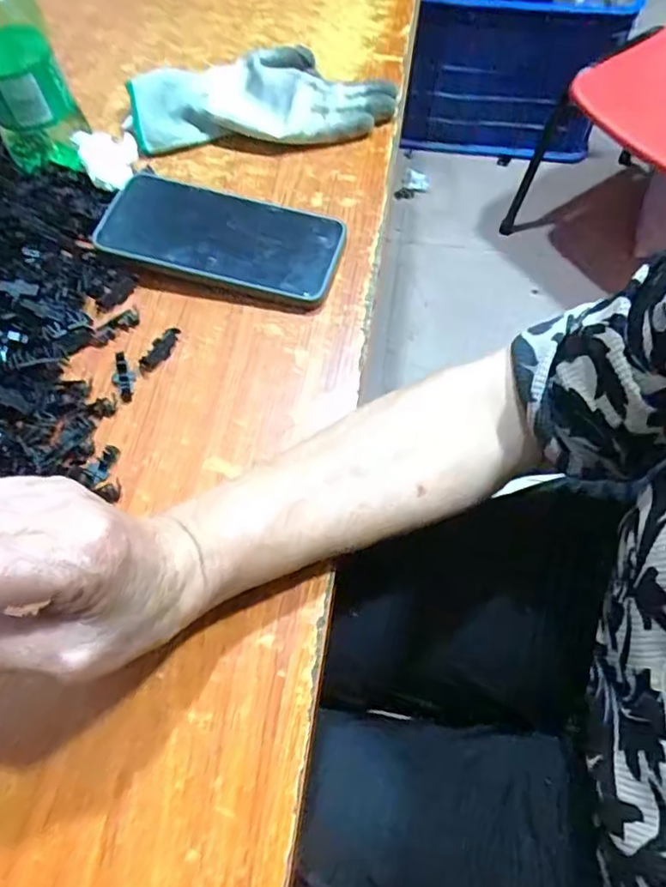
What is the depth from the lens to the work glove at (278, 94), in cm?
49.7
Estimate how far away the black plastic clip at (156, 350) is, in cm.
39.5
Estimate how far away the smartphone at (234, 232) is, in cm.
42.9
